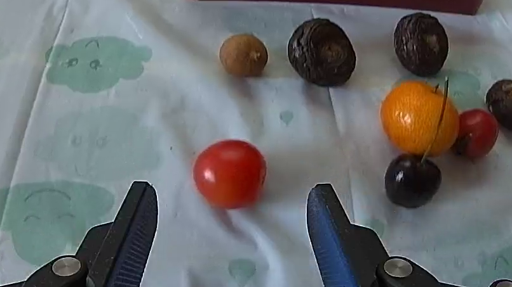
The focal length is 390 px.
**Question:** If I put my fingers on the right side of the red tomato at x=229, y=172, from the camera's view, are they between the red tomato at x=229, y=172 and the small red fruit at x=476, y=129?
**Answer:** yes

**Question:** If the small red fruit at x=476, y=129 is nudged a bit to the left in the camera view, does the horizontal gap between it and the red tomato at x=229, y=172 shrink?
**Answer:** yes

